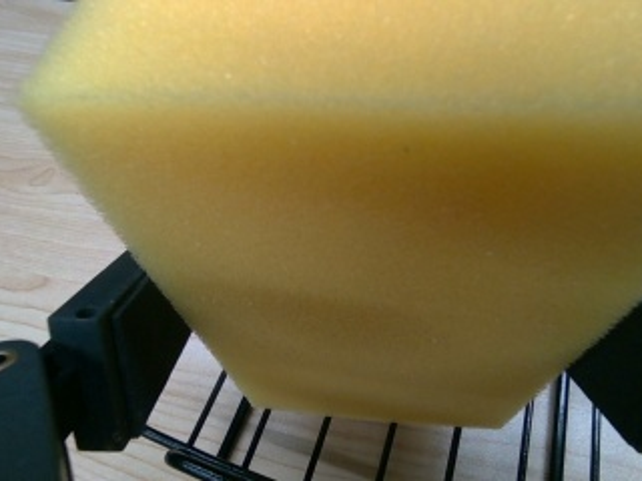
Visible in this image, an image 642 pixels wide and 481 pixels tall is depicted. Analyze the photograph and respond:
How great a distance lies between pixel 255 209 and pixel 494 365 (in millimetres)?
48

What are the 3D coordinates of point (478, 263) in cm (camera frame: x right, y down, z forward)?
(1.7, 0.2, 4.6)

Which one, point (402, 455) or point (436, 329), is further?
point (402, 455)

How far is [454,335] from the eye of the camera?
0.061m

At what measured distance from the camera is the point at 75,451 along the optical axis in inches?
6.30

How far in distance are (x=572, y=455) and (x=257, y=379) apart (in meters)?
0.119

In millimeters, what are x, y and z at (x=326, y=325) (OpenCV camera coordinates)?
(1, 12, 64)

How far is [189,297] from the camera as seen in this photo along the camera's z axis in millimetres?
61

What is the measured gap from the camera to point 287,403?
0.327 ft

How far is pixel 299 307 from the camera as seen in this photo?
2.35 inches

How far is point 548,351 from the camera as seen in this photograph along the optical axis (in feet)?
0.203

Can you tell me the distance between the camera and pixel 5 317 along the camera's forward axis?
19.6 cm

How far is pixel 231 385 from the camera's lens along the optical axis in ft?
0.550

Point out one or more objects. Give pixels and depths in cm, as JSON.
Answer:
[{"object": "soft yellow foam sponge", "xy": [404, 219], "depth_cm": 4.2}]

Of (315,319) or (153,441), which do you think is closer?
(315,319)

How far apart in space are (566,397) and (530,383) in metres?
0.100

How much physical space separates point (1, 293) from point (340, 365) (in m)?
0.200

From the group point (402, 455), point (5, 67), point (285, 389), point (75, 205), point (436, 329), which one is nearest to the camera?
point (436, 329)
